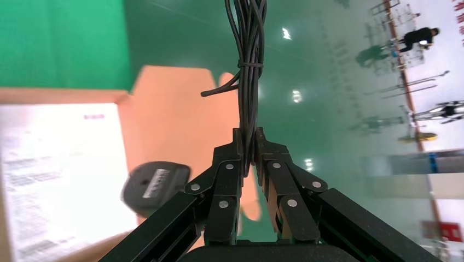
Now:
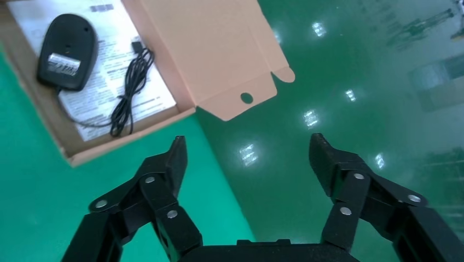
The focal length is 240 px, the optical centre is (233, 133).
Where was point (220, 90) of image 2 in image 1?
hidden
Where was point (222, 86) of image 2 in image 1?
hidden
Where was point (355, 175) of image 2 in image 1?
on the gripper
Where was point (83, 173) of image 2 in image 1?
out of view
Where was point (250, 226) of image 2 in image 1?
out of view
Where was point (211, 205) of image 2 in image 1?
out of view
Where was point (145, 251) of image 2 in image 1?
out of view
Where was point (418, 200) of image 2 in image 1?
on the gripper
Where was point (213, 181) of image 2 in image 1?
out of view
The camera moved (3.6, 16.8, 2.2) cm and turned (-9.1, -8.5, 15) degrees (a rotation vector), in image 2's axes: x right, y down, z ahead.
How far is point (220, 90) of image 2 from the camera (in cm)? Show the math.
Match in image 1: hidden, so can't triangulate
Estimated depth ≈ 38.5 cm
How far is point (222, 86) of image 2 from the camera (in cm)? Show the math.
Match in image 1: hidden, so can't triangulate
Estimated depth ≈ 38.9 cm
